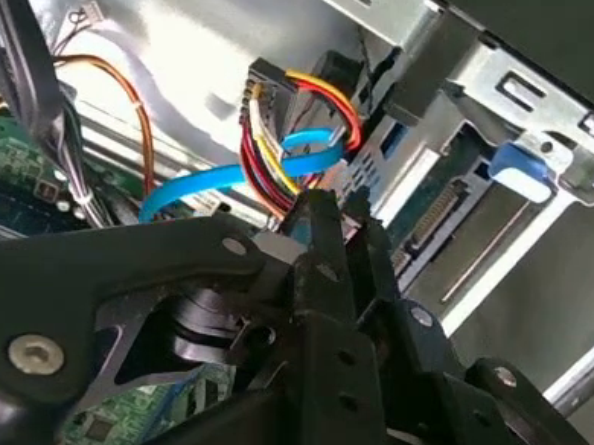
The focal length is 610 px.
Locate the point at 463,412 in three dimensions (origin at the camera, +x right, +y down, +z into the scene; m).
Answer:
(0.026, 0.029, 0.090)

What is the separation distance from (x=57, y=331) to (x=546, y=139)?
0.134 m

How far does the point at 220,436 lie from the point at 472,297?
133 mm

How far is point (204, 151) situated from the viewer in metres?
0.327

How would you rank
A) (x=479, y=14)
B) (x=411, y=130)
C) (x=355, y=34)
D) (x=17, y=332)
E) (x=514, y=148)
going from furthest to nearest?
(x=355, y=34) > (x=411, y=130) > (x=514, y=148) > (x=479, y=14) > (x=17, y=332)

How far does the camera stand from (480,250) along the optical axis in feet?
0.604

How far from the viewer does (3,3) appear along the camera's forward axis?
0.166 metres

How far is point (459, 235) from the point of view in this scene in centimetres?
18.1

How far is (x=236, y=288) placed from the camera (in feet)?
0.362

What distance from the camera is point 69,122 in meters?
0.233

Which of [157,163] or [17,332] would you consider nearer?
[17,332]

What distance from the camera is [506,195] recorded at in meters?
0.175

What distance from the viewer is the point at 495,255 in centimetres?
18.4

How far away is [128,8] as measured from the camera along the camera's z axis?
29.0 cm

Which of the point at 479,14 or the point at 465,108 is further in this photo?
the point at 465,108

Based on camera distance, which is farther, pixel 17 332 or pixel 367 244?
pixel 367 244

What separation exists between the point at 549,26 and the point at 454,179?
0.053 m

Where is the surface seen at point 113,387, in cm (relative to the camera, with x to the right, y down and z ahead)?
(-2.9, 2.6, 9.5)

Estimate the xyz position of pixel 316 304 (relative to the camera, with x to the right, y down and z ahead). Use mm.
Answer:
(3, 14, 104)

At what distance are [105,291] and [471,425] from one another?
57mm

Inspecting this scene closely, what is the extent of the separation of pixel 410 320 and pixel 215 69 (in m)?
0.217

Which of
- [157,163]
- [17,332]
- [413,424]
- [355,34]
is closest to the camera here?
[17,332]

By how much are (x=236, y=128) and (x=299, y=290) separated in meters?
0.225
